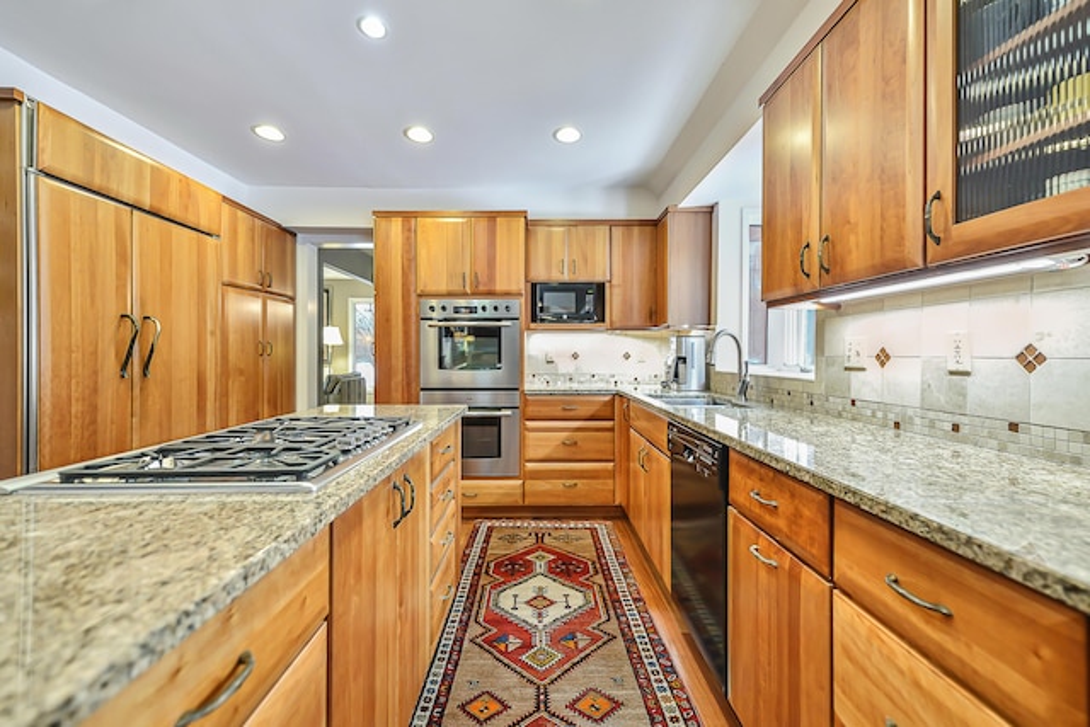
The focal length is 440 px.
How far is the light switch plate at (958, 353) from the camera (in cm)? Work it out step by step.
Edges: (960, 331), (959, 375)
Physical span: about 12.3 cm
Span in the image = sqrt((960 - 959)^2 + (375 - 331)^2) = 44 px
Distance from the camera = focal length * physical span / span in the image = 440 * 12.3 / 44 = 123.0 cm
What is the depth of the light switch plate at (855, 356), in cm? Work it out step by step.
Edges: (855, 336), (855, 371)
Physical span: about 12.7 cm
Span in the image = 371 - 336 = 35 px
Distance from the camera = focal length * physical span / span in the image = 440 * 12.7 / 35 = 159.7 cm
